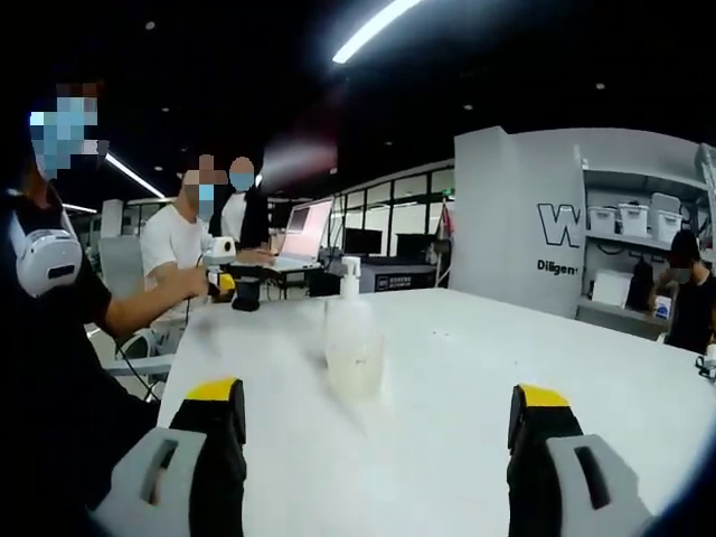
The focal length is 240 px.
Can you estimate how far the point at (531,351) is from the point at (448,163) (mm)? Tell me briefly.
About 3712 mm apart.
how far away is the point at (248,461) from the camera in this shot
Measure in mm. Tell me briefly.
156 mm from the camera.
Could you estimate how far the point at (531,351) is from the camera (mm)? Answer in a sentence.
That's 433 mm.
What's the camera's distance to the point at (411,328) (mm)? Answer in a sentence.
It's about 609 mm away.
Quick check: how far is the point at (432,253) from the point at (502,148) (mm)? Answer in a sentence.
I get 1683 mm.
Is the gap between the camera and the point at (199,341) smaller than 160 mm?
No.
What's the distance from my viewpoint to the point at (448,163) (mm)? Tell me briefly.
3387 mm.
